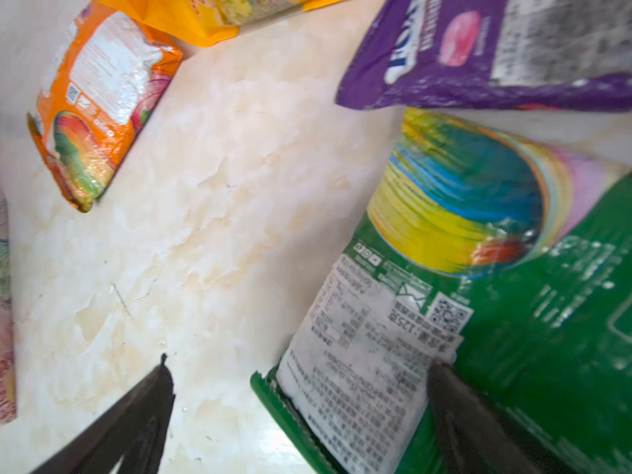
Q: Should the photographer's focus distance for the purple packet near (592, 55) be set nearer or farther compared with that for the orange chip packet near (116, 63)?
A: nearer
Q: Cropping steadily from the left border, which object starts losing pixels first: the orange chip packet near (116, 63) or the purple packet near (592, 55)?
A: the orange chip packet
Q: If you cropped inward from the right edge of this photo, which would be cut off first, the orange chip packet near (116, 63) or the purple packet near (592, 55)?
A: the purple packet
Q: Does the green packet near (511, 267) fall inside the right half of the frame?
A: yes
